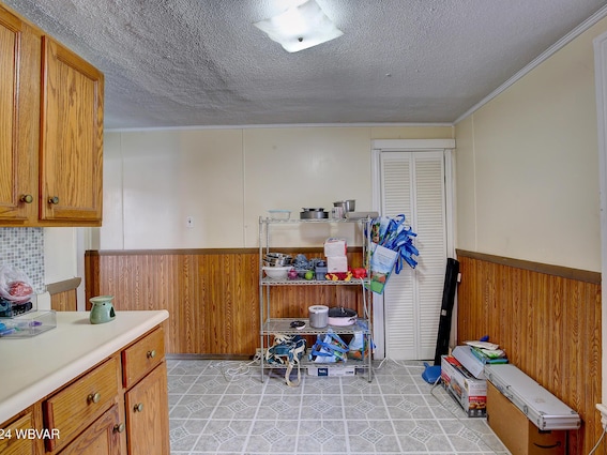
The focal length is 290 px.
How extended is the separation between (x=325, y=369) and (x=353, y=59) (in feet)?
7.34

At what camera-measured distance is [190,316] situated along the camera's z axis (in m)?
2.73

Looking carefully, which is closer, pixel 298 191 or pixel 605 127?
pixel 605 127

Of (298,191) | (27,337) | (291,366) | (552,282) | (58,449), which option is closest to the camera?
(58,449)

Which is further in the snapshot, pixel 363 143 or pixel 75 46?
pixel 363 143

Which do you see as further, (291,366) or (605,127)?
(291,366)

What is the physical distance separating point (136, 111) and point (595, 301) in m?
3.13

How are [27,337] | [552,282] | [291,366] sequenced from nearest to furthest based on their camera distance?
1. [27,337]
2. [552,282]
3. [291,366]

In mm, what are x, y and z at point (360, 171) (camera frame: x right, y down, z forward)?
(532, -516, 2668)

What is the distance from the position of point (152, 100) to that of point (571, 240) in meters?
2.73

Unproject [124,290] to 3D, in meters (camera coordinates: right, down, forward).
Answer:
(-1.67, 0.59, 2.79)

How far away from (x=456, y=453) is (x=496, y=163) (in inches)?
71.9

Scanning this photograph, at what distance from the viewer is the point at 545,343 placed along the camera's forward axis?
5.13 feet

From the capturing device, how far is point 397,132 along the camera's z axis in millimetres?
2646

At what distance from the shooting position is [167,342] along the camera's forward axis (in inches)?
109

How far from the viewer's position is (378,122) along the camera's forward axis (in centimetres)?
260

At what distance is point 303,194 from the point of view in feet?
8.84

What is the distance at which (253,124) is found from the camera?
268 cm

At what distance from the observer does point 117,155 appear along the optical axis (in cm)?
279

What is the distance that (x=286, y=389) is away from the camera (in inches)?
86.9

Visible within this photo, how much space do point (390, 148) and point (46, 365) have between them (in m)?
2.59

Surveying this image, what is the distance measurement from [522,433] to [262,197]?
2368mm

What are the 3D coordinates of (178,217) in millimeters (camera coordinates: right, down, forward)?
(-1163, -90, 2759)
